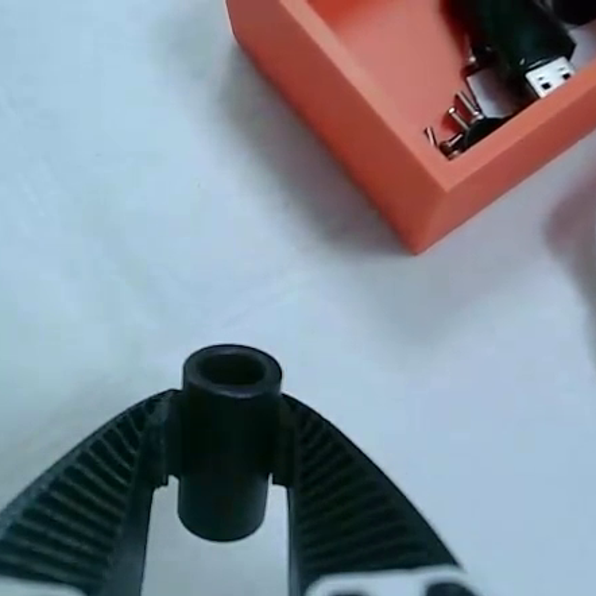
What's the black sleeve's width (inches)? -> 0.8 in.
What does the black sleeve measure lengthwise (inches)? -> 1.7 in.
